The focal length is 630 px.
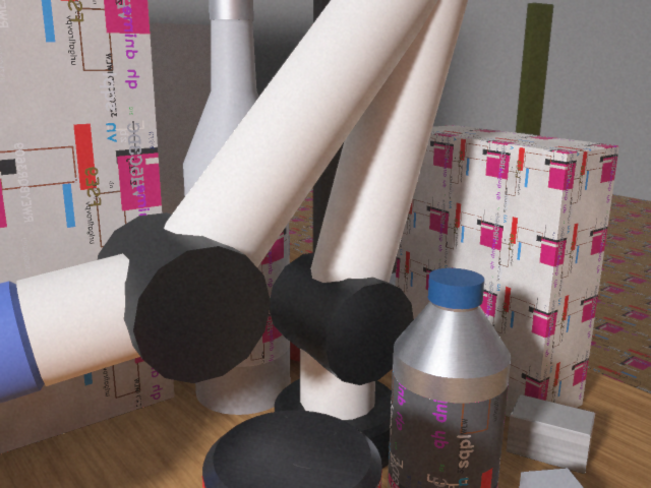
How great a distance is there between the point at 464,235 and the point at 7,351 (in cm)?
32.8

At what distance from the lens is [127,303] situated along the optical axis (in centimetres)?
28.4

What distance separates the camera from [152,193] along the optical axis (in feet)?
1.476

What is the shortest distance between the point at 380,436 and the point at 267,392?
0.113m

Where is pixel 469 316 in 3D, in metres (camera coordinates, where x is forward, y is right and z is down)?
(0.340, 0.077, 0.039)

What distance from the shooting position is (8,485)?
1.310ft

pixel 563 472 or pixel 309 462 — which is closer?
pixel 309 462

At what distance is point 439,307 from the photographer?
0.344 m

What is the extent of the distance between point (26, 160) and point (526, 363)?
0.365 m

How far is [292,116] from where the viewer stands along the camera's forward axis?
320 mm

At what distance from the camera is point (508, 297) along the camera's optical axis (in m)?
0.460

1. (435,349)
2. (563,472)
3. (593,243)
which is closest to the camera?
(435,349)

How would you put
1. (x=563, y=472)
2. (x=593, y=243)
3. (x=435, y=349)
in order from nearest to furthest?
(x=435, y=349), (x=563, y=472), (x=593, y=243)

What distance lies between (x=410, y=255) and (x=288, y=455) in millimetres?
325

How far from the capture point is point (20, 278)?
16.14 inches

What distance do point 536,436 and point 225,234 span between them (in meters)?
0.260

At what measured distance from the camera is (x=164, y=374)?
288 mm

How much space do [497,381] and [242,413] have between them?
21.7cm

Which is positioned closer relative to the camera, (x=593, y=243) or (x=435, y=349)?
(x=435, y=349)

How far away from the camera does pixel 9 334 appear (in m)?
0.268

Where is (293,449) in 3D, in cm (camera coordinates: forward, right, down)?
(23.5, -1.2, 7.6)

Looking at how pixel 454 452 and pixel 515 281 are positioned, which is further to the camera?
pixel 515 281

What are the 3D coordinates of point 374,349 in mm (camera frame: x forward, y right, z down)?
(392, 31, 65)
